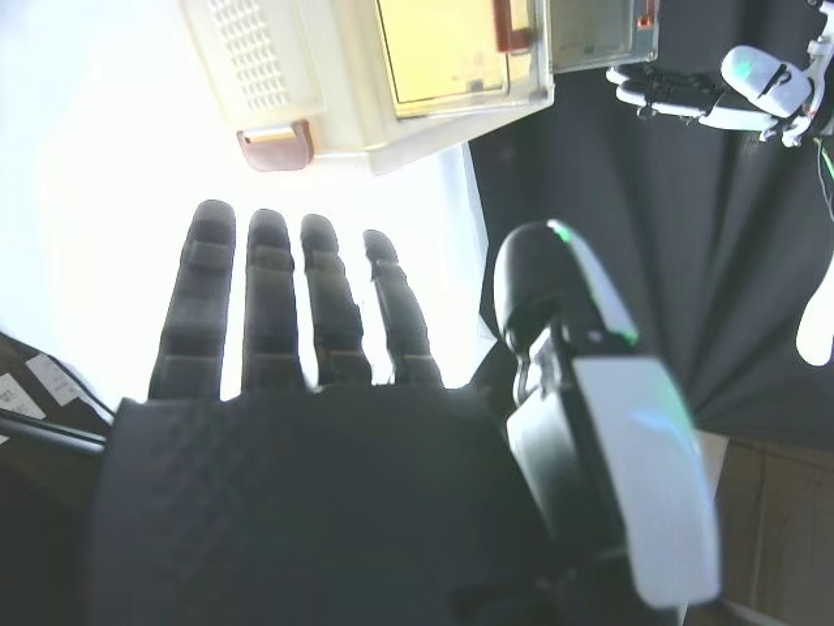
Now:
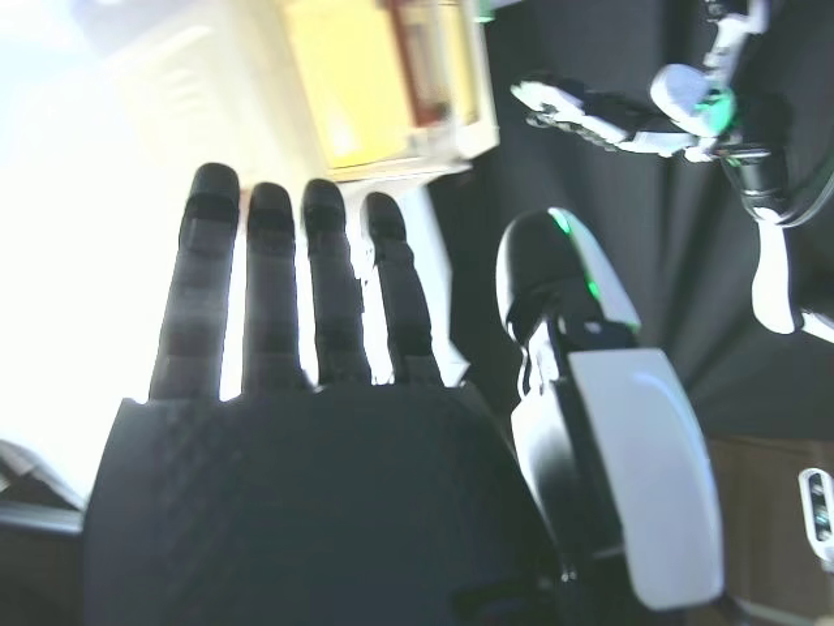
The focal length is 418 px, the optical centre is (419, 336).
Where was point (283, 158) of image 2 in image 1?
[349, 85]
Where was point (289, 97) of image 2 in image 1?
[363, 18]
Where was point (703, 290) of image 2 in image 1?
[752, 287]
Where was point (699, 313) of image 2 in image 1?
[744, 311]
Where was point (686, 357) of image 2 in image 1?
[723, 357]
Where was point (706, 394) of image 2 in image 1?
[739, 397]
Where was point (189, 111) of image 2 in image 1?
[253, 30]
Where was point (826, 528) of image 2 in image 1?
out of view
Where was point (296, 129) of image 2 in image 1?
[366, 55]
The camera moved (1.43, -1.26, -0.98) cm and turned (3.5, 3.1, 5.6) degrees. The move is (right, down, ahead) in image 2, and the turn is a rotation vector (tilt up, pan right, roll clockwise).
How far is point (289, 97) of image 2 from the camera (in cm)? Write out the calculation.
Match in image 1: (363, 18)
Lens distortion: too large to triangulate
Depth by eye ≈ 19.7 cm
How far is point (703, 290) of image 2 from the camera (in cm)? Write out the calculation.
Match in image 1: (752, 287)
Lens distortion: too large to triangulate
Depth by eye ≈ 80.2 cm
